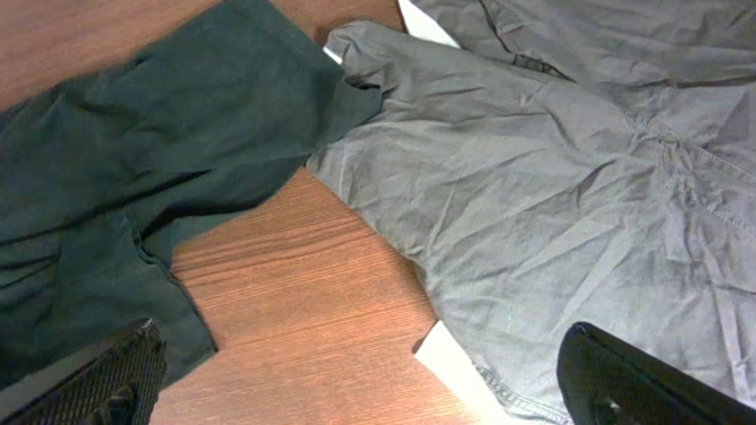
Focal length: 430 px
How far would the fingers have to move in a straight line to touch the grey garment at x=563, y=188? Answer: The fingertips are 13.2 in from the grey garment at x=563, y=188.
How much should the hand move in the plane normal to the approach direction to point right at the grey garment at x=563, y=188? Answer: The sideways and vertical offset from the gripper's axis to the grey garment at x=563, y=188 is 7.0 in to the right and 3.4 in down.
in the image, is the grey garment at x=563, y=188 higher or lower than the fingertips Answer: In the image, the grey garment at x=563, y=188 appears higher than the fingertips.
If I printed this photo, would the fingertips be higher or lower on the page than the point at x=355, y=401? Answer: In the photo, the fingertips appear higher than the point at x=355, y=401.
